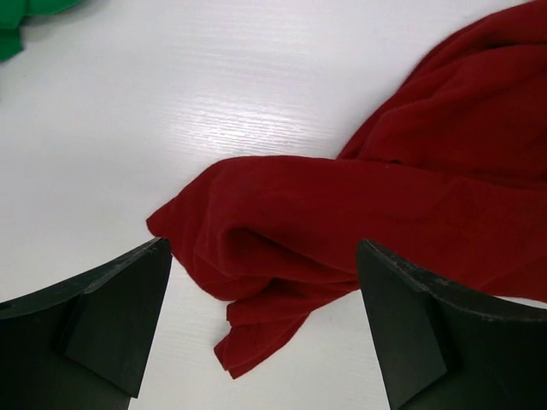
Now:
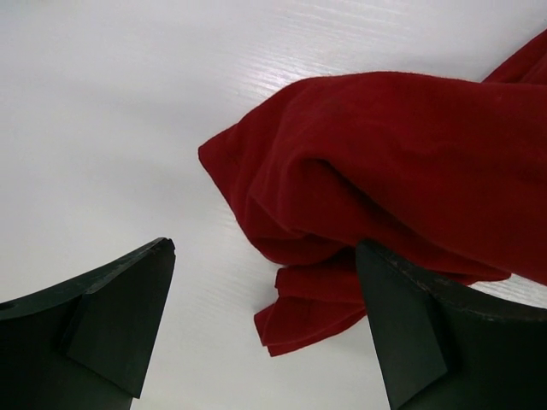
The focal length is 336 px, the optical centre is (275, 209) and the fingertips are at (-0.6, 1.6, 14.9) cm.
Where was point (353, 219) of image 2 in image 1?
[272, 259]
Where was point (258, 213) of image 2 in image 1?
[204, 265]
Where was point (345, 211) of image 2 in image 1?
[266, 255]
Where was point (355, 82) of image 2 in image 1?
[258, 164]
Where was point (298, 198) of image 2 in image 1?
[232, 253]
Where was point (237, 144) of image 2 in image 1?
[179, 214]
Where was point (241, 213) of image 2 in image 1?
[190, 267]
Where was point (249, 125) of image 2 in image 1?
[186, 199]
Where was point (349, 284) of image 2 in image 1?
[283, 305]
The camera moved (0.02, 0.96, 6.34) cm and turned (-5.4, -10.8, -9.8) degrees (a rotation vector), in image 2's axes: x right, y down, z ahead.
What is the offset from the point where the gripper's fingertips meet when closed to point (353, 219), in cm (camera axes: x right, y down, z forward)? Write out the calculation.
Match in image 1: (272, 259)
Lens distortion: small
With the camera's turn undone = (272, 259) rotated by (5.4, 10.8, 9.8) degrees = (330, 232)
Shift in x = 330 − 353 = -23 px
Pixels from centre = 330 − 275 = 55 px
Depth = (focal length × move right − pixels from centre × move ahead) / shift = (336 × 0.02 − 55 × 6.34) / (-23) = (6.72 − 348.7) / (-23) = -341.98 / (-23) = 14.9 cm
Right of the camera = (x − centre x) × depth / focal length = (353 − 275) × 14.9 / 336 = 3.5 cm
Down from the camera = (y − centre y) × depth / focal length = (219 − 209) × 14.9 / 336 = 0.4 cm
Offset = (right, down, depth) − fingertips = (3.5, 0.4, 14.9) − (-0.6, 1.6, 14.9) = (4.1, -1.2, 0.0) cm
Between the fingers? maybe
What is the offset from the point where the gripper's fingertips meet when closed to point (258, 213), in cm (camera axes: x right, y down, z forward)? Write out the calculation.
Match in image 1: (204, 265)
Lens distortion: small
With the camera's turn undone = (204, 265) rotated by (5.4, 10.8, 9.8) degrees = (263, 225)
Shift in y = 225 − 213 = 12 px
Pixels from centre = 225 − 209 = 16 px
Depth = (focal length × move down − pixels from centre × move ahead) / shift = (336 × 0.96 − 16 × 6.34) / 12 = (322.56 − 101.44) / 12 = 221.12 / 12 = 18.4 cm
Right of the camera = (x − centre x) × depth / focal length = (258 − 275) × 18.4 / 336 = -0.9 cm
Down from the camera = (y − centre y) × depth / focal length = (213 − 209) × 18.4 / 336 = 0.2 cm
Offset = (right, down, depth) − fingertips = (-0.9, 0.2, 18.4) − (-0.6, 1.6, 14.9) = (-0.3, -1.4, 3.5) cm
Between the fingers? no
